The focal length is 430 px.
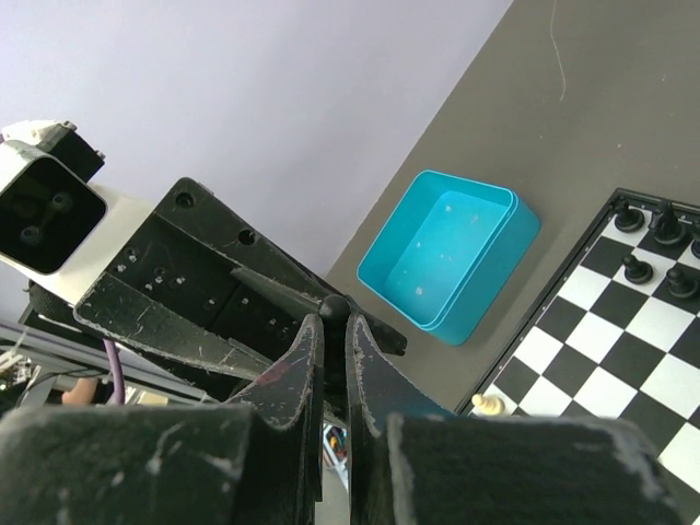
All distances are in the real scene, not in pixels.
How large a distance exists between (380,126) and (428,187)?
0.688 feet

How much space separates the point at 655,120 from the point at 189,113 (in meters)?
0.605

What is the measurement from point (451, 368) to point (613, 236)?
21.8 cm

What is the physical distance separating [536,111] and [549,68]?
0.074 metres

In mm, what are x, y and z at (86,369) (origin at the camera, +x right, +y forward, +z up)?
(-420, 679, -165)

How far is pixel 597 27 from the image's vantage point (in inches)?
22.14

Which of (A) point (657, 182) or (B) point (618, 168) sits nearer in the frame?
(A) point (657, 182)

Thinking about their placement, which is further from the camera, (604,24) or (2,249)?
(604,24)

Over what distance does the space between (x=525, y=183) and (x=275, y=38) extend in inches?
16.94

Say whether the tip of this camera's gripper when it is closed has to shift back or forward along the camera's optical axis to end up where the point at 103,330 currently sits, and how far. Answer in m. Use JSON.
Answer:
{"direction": "forward", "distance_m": 0.022}

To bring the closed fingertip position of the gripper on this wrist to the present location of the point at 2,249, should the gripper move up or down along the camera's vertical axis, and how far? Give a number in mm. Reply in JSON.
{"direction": "up", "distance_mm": 27}

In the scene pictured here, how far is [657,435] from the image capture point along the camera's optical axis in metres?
0.311

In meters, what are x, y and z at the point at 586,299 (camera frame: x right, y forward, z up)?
(0.220, 0.394, -0.031)

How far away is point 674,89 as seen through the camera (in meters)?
0.445

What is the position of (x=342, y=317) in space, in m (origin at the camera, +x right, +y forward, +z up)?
(-0.002, 0.136, -0.016)

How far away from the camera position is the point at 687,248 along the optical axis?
13.81 inches

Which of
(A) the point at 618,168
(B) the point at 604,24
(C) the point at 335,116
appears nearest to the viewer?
(A) the point at 618,168

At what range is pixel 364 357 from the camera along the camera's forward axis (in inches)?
4.10

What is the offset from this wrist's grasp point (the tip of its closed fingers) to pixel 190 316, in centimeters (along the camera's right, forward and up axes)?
(-6.7, 4.0, -0.2)

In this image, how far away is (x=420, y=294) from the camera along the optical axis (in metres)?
0.583

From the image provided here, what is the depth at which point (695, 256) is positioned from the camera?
343mm

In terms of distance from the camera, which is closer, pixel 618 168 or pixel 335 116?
pixel 618 168

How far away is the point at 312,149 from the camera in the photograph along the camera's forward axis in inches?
29.16

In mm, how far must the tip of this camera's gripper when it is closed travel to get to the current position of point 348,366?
49

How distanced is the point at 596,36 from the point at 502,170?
0.210 meters

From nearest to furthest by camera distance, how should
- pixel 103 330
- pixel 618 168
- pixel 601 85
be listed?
pixel 103 330
pixel 618 168
pixel 601 85

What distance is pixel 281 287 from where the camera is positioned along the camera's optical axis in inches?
6.76
